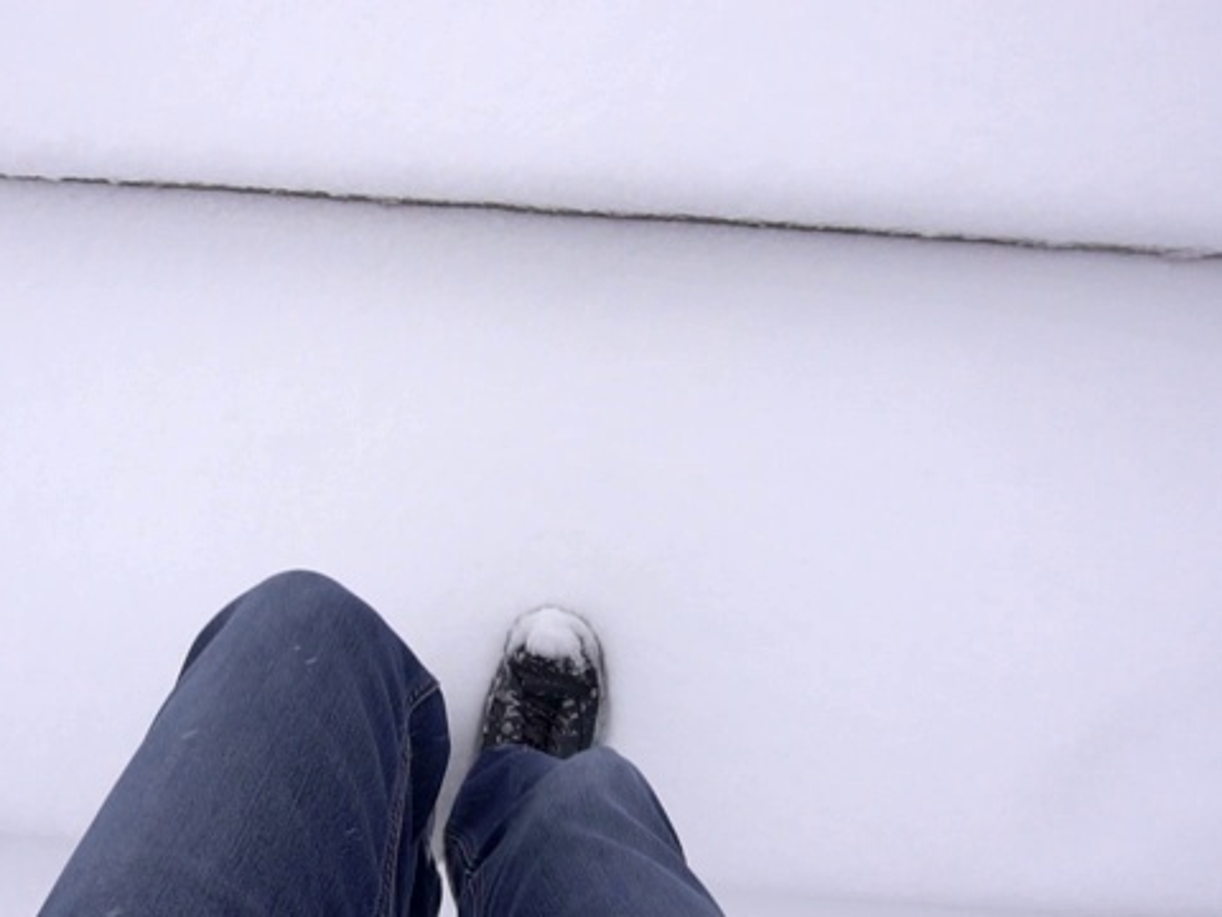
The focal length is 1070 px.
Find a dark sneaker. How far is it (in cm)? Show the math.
Location: (546, 686)
Endpoints: (533, 747), (566, 612)
Apparent span = √((566 − 533)² + (747 − 612)²) = 139 px
True span ≈ 12.0 cm
Distance = focal length × true span ÷ apparent span = 1070 × 12.0 ÷ 139 = 92.4 cm
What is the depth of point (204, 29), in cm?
90.2
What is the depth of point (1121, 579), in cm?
93.1
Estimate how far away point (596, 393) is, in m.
0.937
